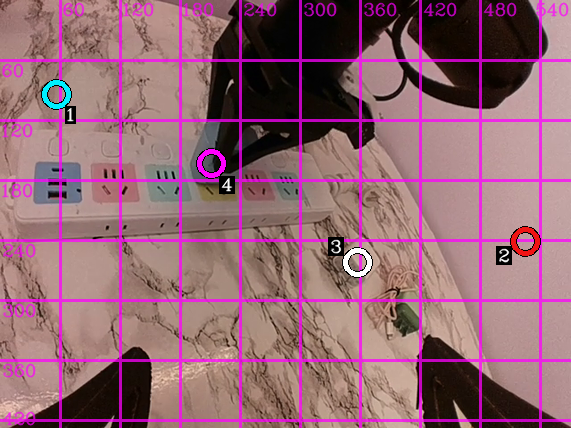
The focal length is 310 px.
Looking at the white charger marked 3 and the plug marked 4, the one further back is the white charger.
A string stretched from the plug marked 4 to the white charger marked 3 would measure 18.3 centimetres.
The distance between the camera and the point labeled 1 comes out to 22.7 centimetres.
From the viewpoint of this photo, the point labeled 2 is 41.9 centimetres away.
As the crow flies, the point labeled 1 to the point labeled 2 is 69.6 centimetres.
